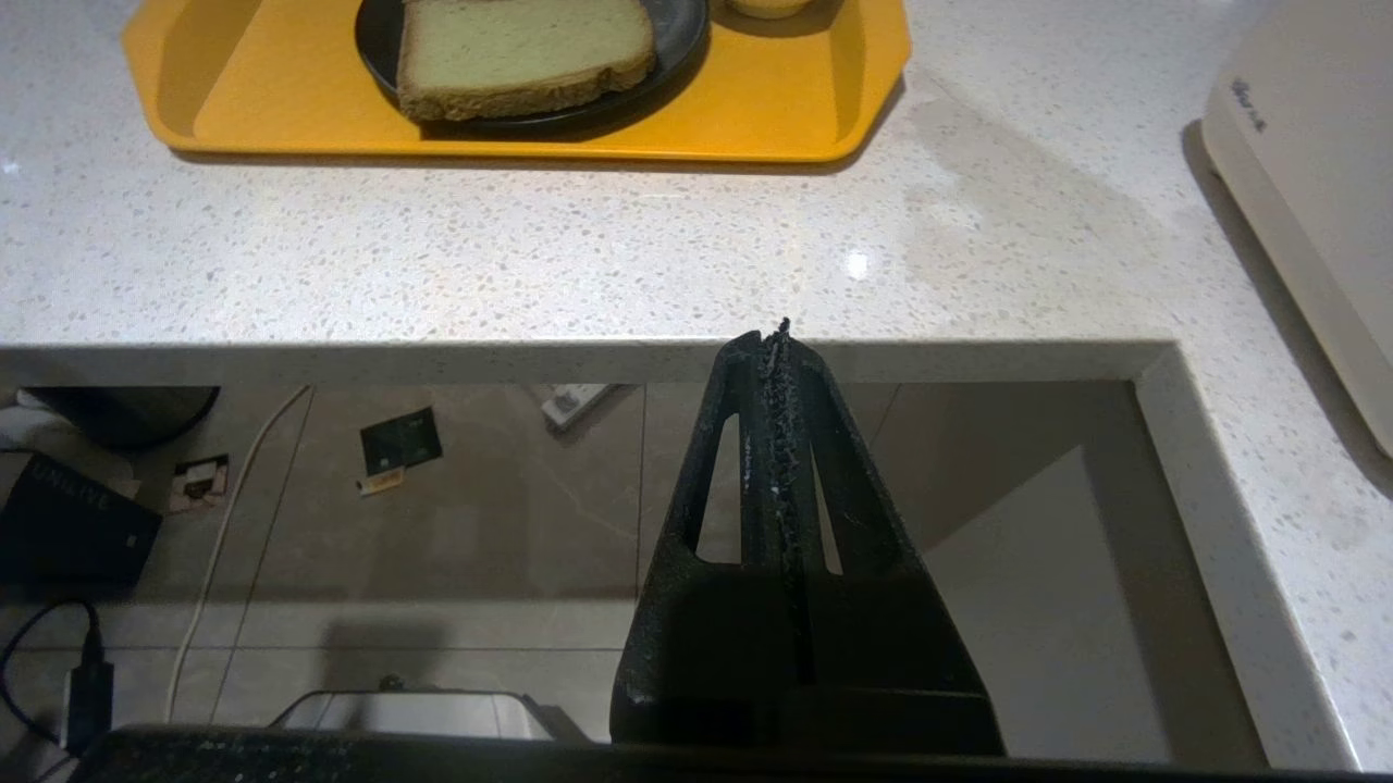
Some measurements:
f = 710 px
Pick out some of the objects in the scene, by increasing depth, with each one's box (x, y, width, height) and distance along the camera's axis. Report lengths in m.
- bread slice: [397, 0, 259, 122]; 0.376 m
- yellow tray: [123, 0, 787, 162]; 0.414 m
- black box: [0, 450, 161, 139]; 1.000 m
- black power adapter: [60, 625, 54, 131]; 1.035 m
- small printed card: [169, 455, 60, 58]; 1.213 m
- white power strip: [541, 384, 72, 48]; 1.281 m

